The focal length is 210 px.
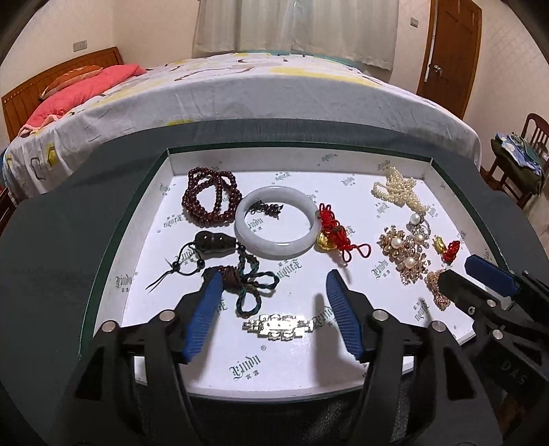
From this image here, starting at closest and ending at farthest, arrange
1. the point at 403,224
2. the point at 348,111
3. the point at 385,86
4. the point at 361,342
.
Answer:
the point at 361,342, the point at 403,224, the point at 348,111, the point at 385,86

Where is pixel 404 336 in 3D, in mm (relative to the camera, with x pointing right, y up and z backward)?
(50, -44, -62)

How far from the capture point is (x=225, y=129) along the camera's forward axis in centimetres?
33.9

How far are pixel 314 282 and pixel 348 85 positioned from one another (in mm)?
404

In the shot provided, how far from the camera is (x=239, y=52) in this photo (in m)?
1.259

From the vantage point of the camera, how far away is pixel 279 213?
0.599ft

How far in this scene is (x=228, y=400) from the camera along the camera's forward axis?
0.274 ft

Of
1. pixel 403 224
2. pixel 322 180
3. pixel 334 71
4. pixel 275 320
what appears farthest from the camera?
pixel 334 71

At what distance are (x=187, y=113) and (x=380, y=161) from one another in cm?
38.5

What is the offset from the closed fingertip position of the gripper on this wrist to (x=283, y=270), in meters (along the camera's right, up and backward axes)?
(0.007, 0.000, -0.015)

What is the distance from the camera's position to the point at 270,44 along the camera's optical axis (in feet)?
3.995

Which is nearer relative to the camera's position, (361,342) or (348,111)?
(361,342)

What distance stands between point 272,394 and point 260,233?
0.118m

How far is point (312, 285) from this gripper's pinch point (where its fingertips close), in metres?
0.028

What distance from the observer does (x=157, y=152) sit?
0.924 feet

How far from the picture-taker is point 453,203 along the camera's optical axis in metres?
0.183

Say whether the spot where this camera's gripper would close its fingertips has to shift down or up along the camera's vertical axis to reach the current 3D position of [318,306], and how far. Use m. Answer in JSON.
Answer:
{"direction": "down", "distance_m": 0.020}

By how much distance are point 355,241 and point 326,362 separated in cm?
9.9

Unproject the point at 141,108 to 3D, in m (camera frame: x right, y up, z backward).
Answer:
(-0.310, 0.262, -0.368)

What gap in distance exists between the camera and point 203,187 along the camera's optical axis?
198mm

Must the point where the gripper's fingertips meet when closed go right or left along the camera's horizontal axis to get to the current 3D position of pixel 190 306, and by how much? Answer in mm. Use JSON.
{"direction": "left", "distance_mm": 36}

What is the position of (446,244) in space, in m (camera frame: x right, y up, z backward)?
(0.176, -0.023, -0.163)

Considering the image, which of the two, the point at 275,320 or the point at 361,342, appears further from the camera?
the point at 275,320

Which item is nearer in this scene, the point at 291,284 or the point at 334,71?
the point at 291,284

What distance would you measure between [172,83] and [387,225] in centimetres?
54.9

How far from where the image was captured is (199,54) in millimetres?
1260

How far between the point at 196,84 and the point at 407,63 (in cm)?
201.8
